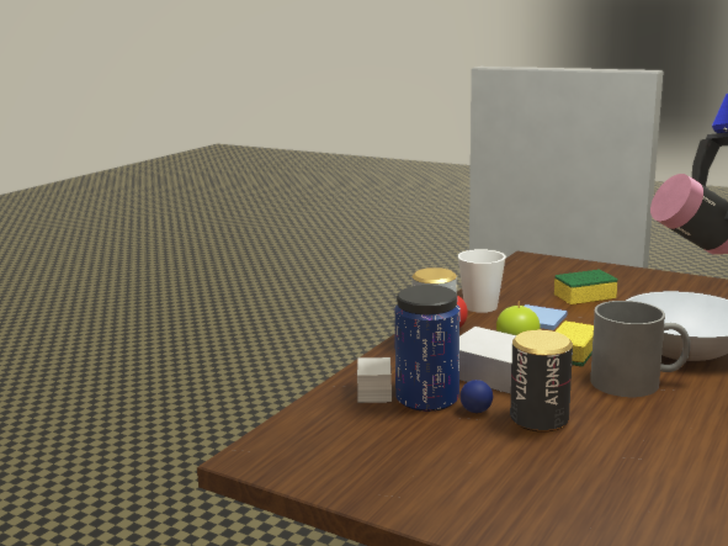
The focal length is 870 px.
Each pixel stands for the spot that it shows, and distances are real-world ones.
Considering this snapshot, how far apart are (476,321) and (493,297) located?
0.195 feet

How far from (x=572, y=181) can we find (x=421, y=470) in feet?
5.880

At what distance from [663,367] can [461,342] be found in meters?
0.277

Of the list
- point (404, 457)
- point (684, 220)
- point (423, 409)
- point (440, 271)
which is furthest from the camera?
point (440, 271)

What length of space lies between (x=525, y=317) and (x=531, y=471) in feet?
1.168

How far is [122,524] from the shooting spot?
6.935ft

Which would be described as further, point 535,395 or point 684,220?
point 535,395

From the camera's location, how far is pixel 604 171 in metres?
2.568

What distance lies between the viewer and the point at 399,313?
1.117 metres

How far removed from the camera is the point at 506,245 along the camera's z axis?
2.801 metres

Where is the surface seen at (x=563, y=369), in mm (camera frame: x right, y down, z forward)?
(243, 117, 1056)

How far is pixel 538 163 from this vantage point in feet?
8.749

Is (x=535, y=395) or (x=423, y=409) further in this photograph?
(x=423, y=409)

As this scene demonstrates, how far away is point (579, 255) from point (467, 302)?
1.290 meters

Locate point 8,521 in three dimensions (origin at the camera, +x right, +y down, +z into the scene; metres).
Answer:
(-0.872, 0.610, 2.137)

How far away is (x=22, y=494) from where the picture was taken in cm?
225.2

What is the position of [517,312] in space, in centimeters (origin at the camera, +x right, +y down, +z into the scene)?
(23.3, 6.0, 131.3)

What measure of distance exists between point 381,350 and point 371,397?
0.584 ft

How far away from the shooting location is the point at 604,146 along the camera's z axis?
2.547m

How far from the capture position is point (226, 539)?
6.710 ft

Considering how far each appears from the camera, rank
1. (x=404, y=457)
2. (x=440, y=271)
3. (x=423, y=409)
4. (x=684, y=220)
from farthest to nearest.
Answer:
1. (x=440, y=271)
2. (x=423, y=409)
3. (x=404, y=457)
4. (x=684, y=220)

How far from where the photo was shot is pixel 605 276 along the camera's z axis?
153.2 centimetres

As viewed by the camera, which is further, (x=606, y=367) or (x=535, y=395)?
(x=606, y=367)
